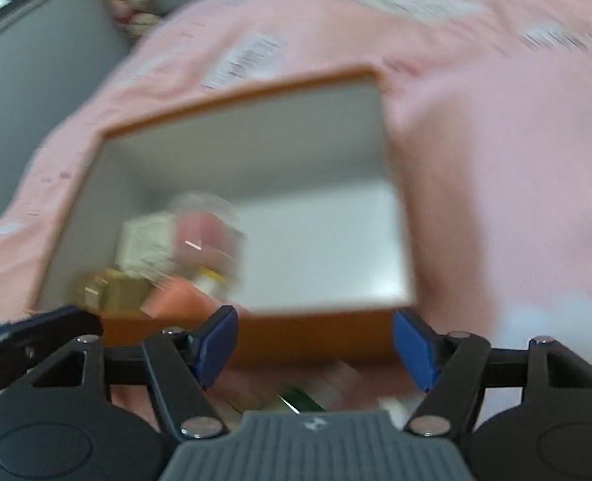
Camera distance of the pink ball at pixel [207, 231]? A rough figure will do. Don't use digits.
Thirty-five centimetres.
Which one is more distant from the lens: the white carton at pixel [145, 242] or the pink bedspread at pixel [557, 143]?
The white carton.
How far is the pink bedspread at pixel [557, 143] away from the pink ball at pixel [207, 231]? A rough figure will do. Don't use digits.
Twenty-nine centimetres.
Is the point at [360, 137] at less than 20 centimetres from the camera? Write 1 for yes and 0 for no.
0
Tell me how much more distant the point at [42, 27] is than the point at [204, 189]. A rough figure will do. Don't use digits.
Ninety centimetres.
